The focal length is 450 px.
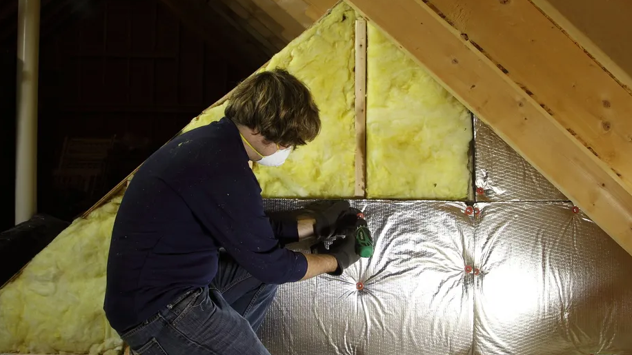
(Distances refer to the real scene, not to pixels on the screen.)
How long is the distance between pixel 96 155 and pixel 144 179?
4355mm

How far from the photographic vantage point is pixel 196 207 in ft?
3.90

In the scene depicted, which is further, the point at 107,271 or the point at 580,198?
the point at 580,198

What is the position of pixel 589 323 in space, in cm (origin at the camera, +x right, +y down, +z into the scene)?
(121, 65, 192)

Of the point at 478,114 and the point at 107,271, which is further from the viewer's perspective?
the point at 478,114

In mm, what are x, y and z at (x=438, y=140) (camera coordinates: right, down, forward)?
(521, -158, 1875)

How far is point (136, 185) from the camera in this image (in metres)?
1.21

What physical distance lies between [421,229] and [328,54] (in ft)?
2.73

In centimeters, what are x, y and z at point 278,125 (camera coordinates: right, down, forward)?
(-11, -15, 130)

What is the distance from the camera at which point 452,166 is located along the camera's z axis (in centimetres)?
188

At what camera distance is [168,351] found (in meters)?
1.25

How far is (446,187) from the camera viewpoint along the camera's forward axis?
6.20ft

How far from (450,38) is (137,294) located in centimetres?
138

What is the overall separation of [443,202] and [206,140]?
1.08 m

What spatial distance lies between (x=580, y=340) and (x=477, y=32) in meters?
1.54

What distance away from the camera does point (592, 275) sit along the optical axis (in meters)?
1.91

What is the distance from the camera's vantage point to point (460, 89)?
69.3 inches

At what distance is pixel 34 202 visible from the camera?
2405mm

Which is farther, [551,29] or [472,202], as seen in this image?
[472,202]

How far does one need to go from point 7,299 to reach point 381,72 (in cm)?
178

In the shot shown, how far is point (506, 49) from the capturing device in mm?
1134
